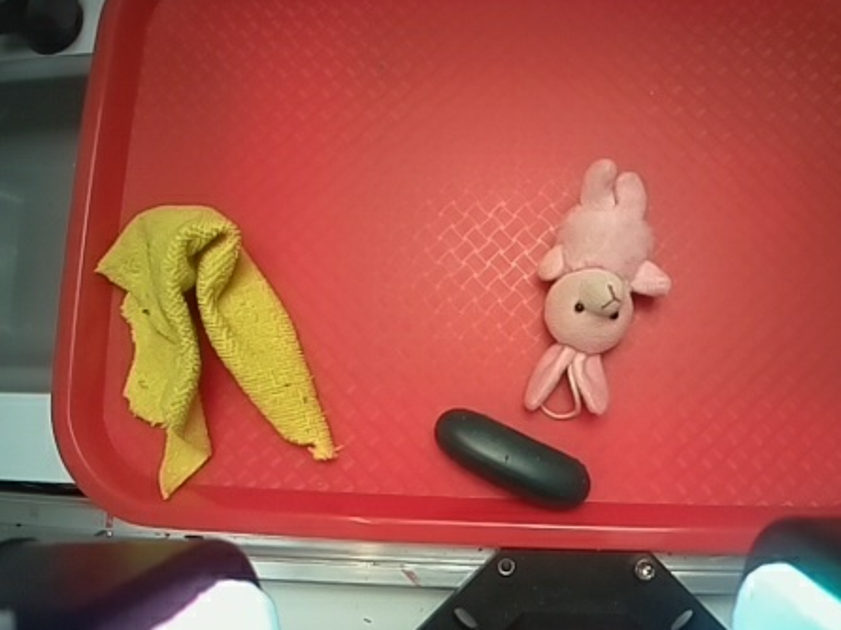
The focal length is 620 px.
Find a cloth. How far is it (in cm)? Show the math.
Position in the image: (259, 342)
Endpoints: (129, 372), (290, 316)
Size in the image = √((290 - 129)² + (372 - 316)²) = 170 px
Real size ≈ 8.4 cm
Distance from the camera = focal length × real size / size in the image = 620 × 8.4 / 170 = 30.6 cm
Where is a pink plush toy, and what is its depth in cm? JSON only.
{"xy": [594, 280], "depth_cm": 27.5}
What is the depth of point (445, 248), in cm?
30.2
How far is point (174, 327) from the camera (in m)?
0.272
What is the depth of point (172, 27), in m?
0.316
